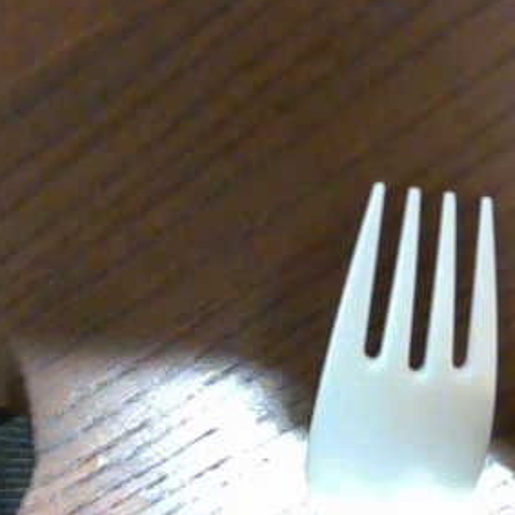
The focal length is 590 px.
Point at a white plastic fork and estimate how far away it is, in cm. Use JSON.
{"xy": [401, 426], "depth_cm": 9.1}
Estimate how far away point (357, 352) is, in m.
0.088
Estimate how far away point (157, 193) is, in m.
0.085
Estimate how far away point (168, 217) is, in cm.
8.6
